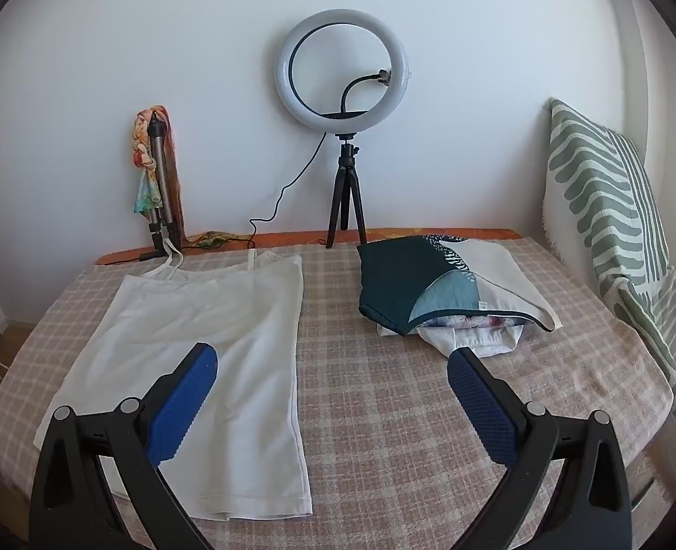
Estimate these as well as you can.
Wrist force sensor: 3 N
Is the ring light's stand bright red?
No, it's black.
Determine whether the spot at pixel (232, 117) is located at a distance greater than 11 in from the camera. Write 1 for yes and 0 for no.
1
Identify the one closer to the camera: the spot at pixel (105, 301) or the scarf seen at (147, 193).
spot at pixel (105, 301)
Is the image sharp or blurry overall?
Sharp
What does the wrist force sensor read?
The wrist force sensor reads 3 N.
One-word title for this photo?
Laundry
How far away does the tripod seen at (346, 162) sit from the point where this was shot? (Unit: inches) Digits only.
19.7
